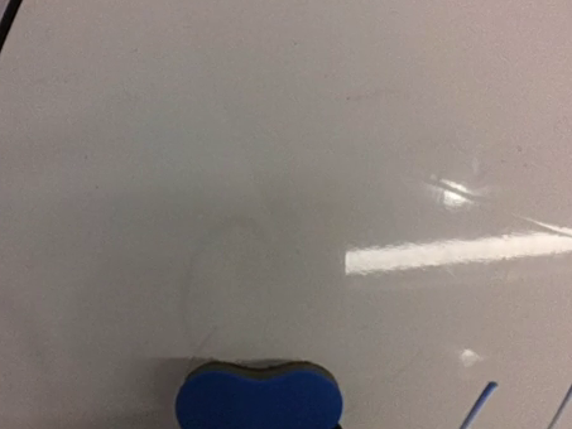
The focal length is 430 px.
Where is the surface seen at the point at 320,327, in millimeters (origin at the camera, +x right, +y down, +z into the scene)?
(8, 28, 103)

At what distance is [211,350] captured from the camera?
10.3 centimetres

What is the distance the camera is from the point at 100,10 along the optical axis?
115 mm

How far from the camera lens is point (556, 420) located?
9.6cm

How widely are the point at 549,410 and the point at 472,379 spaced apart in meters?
0.029

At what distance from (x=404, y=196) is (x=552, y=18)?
8.1 cm

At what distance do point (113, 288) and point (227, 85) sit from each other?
62 mm

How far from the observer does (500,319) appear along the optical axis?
10.1 centimetres

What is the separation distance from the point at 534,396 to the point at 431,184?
0.065 metres

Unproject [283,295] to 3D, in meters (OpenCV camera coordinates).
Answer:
(-0.001, 0.020, 0.104)

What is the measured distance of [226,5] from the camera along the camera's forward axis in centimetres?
11.5

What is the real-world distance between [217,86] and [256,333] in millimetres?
66

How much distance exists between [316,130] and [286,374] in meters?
0.061

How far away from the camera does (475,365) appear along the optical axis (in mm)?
99

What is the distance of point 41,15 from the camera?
11.5cm

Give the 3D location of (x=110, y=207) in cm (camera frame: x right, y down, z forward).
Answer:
(-4.7, -0.2, 10.8)

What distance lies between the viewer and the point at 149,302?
105 millimetres

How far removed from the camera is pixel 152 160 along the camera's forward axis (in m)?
0.110
